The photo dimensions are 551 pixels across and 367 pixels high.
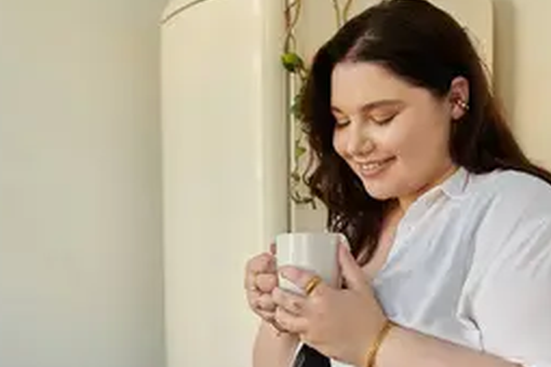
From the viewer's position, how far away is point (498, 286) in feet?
2.83

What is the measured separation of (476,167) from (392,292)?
17 centimetres

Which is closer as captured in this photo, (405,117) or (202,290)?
(405,117)

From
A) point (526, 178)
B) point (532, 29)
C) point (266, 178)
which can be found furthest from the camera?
point (532, 29)

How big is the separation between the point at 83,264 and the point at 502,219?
137 cm

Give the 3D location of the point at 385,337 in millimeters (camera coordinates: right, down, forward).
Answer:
(111, 155, 886)

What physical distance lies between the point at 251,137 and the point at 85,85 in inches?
23.7

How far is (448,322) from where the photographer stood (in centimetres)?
91

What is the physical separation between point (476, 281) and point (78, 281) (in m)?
1.36

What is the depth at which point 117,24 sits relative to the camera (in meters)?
2.13

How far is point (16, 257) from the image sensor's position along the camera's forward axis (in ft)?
6.61

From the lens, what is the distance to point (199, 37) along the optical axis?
1813 millimetres

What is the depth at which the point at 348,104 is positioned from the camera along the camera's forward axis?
101 centimetres

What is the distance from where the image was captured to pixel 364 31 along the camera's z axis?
101 centimetres

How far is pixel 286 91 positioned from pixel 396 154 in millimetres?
671

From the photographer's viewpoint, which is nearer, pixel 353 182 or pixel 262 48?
pixel 353 182

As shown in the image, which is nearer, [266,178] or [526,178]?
[526,178]

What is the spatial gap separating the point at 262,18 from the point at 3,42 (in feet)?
2.23

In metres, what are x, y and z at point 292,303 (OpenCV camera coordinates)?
(0.02, 0.13, 0.93)

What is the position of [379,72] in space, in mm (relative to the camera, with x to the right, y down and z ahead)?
(113, -119, 981)

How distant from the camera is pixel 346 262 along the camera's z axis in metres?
0.96

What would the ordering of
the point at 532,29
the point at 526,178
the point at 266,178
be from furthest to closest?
the point at 532,29
the point at 266,178
the point at 526,178

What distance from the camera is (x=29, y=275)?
203 cm
